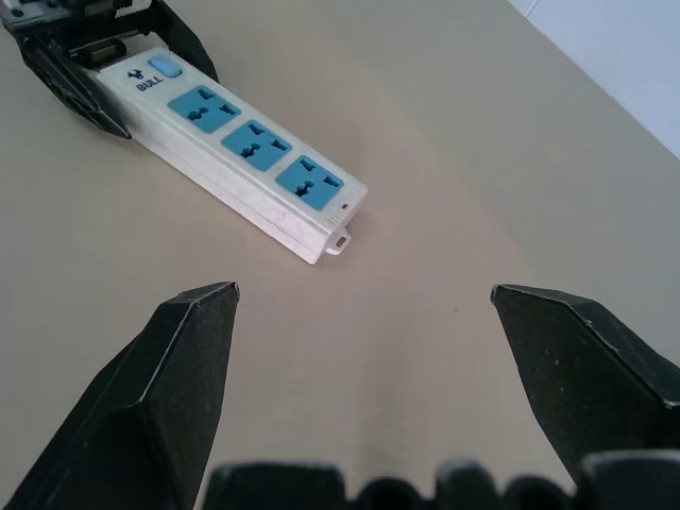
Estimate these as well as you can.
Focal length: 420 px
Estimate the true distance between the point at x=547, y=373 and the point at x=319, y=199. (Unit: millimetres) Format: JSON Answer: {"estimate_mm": 185}
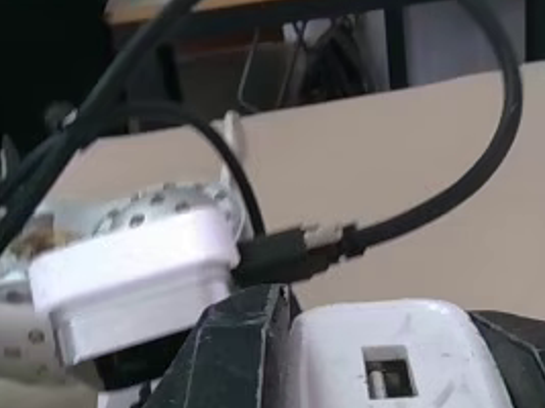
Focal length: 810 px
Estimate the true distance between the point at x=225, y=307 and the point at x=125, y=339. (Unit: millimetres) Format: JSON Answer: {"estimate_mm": 101}
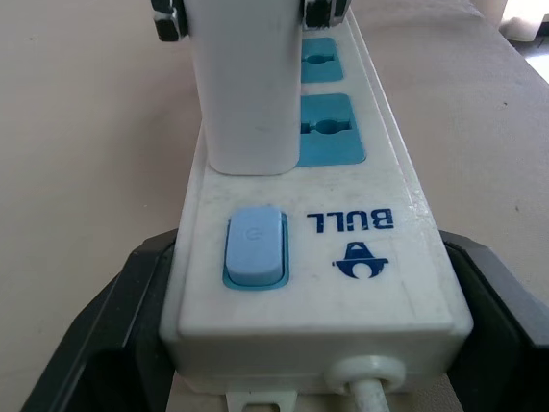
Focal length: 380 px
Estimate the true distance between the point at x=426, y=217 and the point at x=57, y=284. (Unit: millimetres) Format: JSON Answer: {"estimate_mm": 103}
